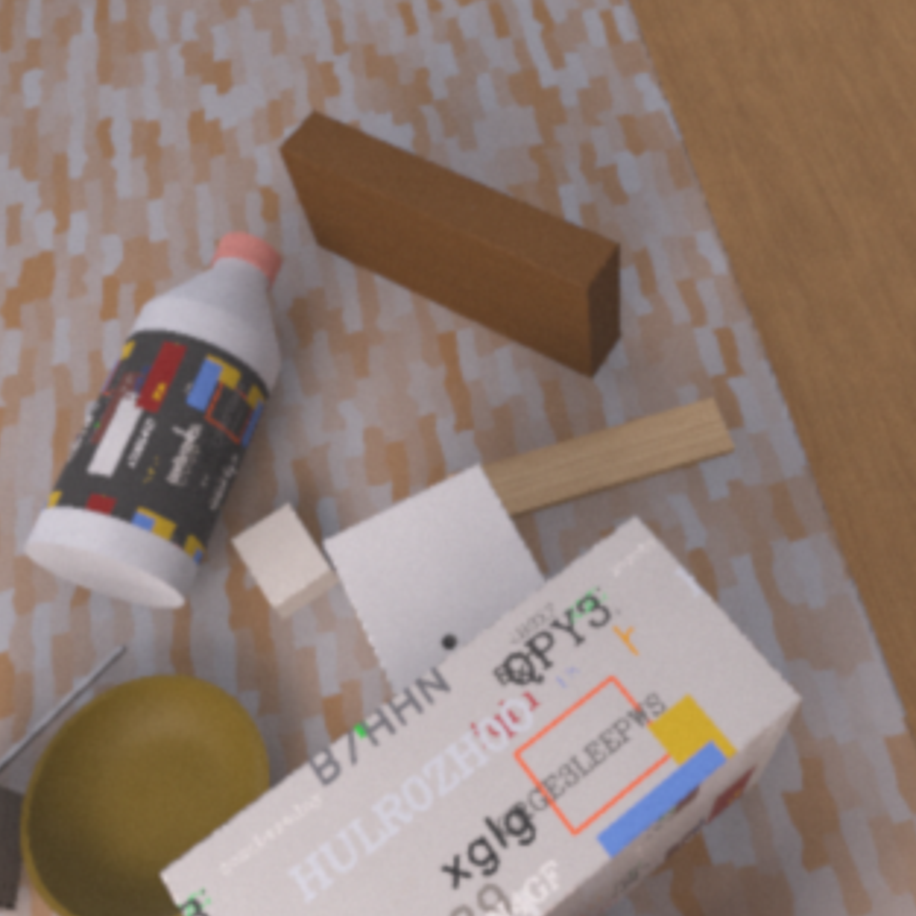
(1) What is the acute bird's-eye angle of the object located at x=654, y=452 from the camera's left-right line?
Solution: Approx. 14 deg
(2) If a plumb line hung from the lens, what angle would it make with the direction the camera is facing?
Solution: Approx. 28 deg
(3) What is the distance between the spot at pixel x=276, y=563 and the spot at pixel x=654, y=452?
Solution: Approx. 0.17 m
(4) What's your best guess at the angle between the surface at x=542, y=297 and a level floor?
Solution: Approx. 90 deg
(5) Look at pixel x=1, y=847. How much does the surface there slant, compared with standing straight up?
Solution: Approx. 0 deg
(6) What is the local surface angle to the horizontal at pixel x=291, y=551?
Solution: Approx. 0 deg
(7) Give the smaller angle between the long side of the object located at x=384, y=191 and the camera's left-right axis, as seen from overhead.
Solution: Approx. 34 deg
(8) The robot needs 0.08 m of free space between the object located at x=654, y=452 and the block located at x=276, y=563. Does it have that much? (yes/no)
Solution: No
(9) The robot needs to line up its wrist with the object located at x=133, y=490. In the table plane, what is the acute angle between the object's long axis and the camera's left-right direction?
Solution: Approx. 74 deg
